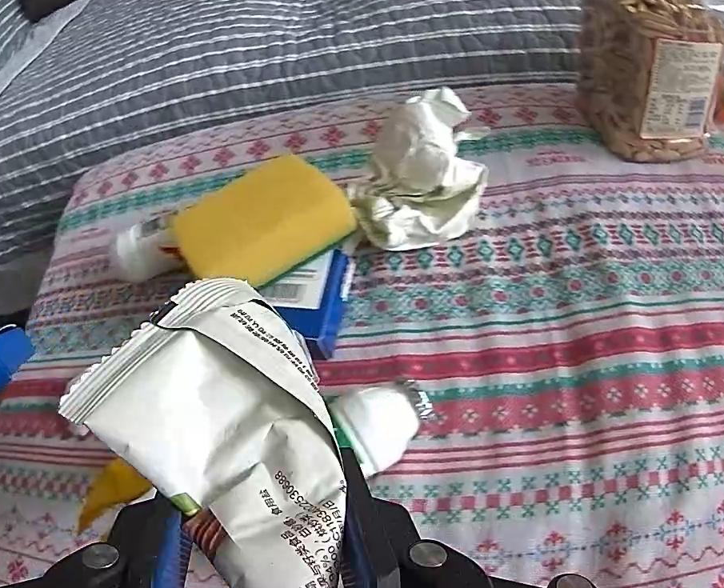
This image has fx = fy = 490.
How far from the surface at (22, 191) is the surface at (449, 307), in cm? They're about 47 cm apart.
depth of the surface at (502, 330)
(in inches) Approximately 10 in.
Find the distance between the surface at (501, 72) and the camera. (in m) 0.36 m.
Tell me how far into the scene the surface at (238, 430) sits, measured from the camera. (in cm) Looks like 10 cm.
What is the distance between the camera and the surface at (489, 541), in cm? The camera is 19 cm from the surface at (489, 541).
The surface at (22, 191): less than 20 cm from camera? No
